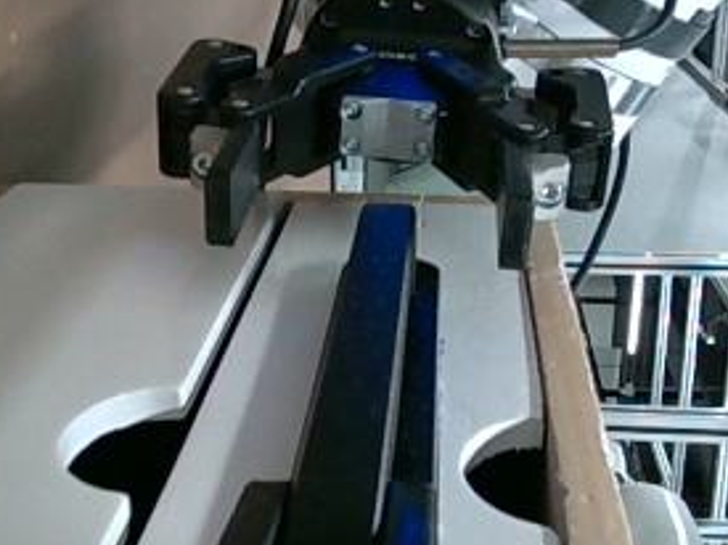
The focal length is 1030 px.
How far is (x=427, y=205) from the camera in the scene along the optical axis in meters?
0.348

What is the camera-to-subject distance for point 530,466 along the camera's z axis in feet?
0.767

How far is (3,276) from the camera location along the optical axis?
315 millimetres

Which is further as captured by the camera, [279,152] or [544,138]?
[279,152]

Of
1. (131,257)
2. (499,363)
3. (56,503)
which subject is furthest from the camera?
(131,257)

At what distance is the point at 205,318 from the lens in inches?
11.10

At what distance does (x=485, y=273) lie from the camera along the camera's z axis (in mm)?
297

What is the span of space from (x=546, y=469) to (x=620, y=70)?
1.096ft

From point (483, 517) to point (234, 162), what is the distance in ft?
0.449

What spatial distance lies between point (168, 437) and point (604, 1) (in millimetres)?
333

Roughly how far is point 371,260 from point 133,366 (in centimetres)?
6.9

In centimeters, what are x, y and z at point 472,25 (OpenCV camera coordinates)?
(3.7, -8.4, 34.1)

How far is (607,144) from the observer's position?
0.313m

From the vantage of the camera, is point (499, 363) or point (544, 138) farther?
point (544, 138)

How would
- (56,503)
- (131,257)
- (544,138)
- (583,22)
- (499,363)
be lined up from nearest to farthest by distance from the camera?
(56,503), (499,363), (544,138), (131,257), (583,22)

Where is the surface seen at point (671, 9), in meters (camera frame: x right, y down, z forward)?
(0.147, -0.126, 0.476)

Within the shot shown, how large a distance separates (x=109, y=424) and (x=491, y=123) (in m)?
0.142

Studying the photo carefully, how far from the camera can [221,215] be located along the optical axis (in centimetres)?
29.4

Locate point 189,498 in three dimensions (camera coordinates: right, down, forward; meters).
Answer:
(-0.033, 0.043, 0.204)

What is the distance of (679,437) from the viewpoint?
1.505 metres

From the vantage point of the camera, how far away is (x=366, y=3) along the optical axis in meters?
0.341

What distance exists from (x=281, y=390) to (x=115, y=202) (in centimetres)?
15.7

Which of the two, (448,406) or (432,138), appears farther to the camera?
(432,138)
